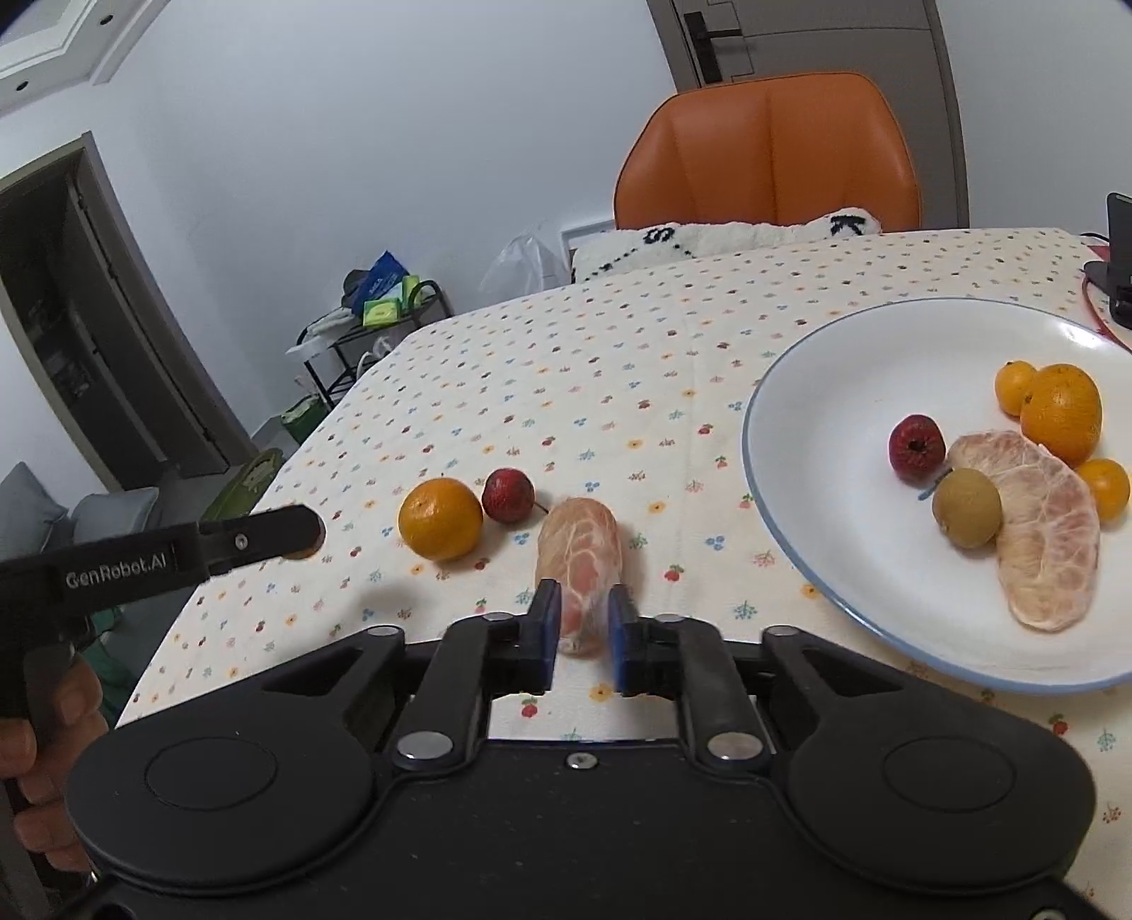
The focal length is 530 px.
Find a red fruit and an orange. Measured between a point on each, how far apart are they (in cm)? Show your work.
Red fruit: at (917, 451), depth: about 17.3 cm
Orange: at (442, 515), depth: about 22.7 cm
Offset in the image plane: about 19.2 cm
Depth offset = 22.7 - 17.3 = 5.4 cm
Straight-line distance = sqrt(offset in the image plane^2 + depth offset^2) = sqrt(19.2^2 + 5.4^2) = 19.9 cm
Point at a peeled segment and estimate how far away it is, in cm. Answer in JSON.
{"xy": [1035, 509], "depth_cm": 13.3}
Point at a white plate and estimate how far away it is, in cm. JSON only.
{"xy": [823, 410], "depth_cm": 21.3}
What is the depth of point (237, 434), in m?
2.330
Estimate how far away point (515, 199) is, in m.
1.615
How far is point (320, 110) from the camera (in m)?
1.444
